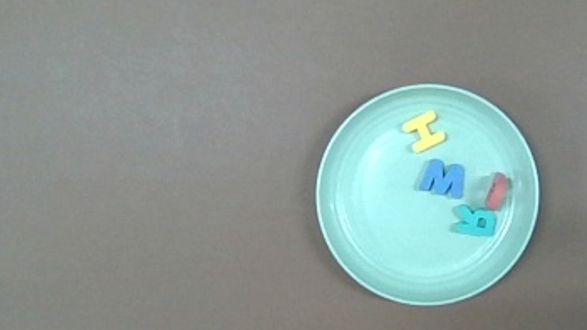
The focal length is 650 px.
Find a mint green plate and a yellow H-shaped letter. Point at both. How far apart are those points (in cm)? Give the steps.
Mint green plate: pixel (393, 238), depth ≈ 61.2 cm
Yellow H-shaped letter: pixel (430, 138), depth ≈ 60.1 cm
Gap across the image ≈ 9.9 cm
Depth gap = 61.2 − 60.1 = 1.1 cm
Straight-line distance = √(gap across the image² + depth gap²) = √(9.9² + 1.1²) = 10.0 cm
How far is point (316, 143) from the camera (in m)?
0.611
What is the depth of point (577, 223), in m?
0.609
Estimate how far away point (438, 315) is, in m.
0.620
